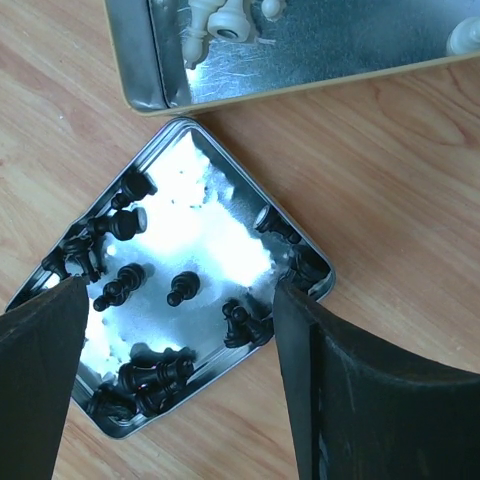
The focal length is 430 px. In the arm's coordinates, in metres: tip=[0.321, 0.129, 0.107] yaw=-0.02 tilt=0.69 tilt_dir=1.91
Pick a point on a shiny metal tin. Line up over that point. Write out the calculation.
Shiny metal tin: pixel (201, 239)
Where the gripper would land: (233, 232)
Error right in the picture ≈ -0.018 m
Error up in the picture ≈ -0.005 m
Picture right, in the arm's axes = (cos(yaw), sin(yaw)) = (cos(-0.02), sin(-0.02)) = (1.000, -0.020)
Picture up, in the arm's axes = (-sin(yaw), cos(yaw)) = (0.020, 1.000)
Move = error right × picture right + error up × picture up = -0.018 × (1.000, -0.020) + (-0.005) × (0.020, 1.000) = (-0.018, -0.005) m
New position = tip + move = (0.321, 0.129) + (-0.018, -0.005) = (0.303, 0.124) m
Length of the move = √((-0.018)² + (-0.005)²) = 0.019 m
Lined up before the move (within 0.02 m)? 0.019 < 0.02, so yes
